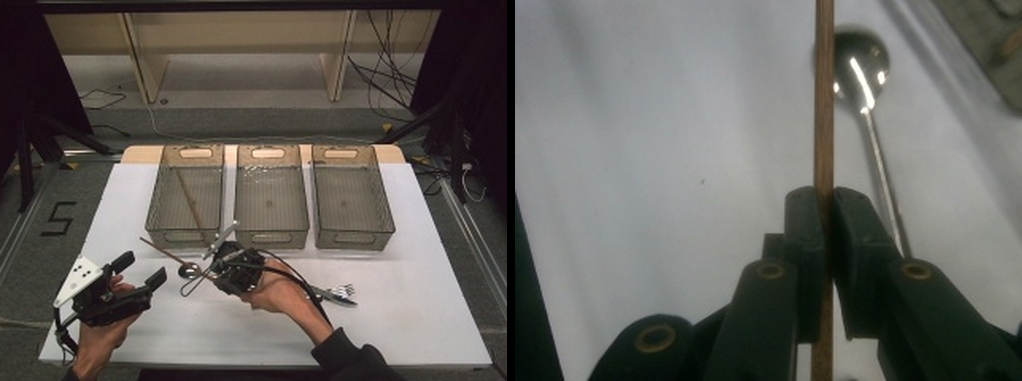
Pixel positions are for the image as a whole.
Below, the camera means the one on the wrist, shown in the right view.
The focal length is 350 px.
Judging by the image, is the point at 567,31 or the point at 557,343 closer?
the point at 557,343

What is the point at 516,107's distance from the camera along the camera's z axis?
192mm

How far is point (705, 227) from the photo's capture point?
166 millimetres

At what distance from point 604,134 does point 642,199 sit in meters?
0.041

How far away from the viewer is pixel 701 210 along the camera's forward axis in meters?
0.168

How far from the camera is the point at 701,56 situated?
0.187m

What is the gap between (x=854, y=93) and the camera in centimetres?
17.2

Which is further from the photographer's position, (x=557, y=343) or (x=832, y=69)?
(x=557, y=343)

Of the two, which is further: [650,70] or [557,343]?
[650,70]

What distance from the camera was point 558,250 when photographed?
0.172m

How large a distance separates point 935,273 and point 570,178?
0.575 ft

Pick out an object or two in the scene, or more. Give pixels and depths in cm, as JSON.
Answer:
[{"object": "chopstick", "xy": [823, 103], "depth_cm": 8.8}]

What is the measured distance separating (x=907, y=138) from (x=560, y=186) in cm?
17.4

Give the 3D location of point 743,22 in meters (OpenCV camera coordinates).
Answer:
(-0.013, -0.091, 0.189)

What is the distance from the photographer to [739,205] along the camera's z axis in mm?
166

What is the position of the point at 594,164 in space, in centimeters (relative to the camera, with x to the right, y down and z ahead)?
(-8.7, -1.3, 17.9)

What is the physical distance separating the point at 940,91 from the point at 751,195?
0.108 metres

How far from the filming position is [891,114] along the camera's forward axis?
168mm
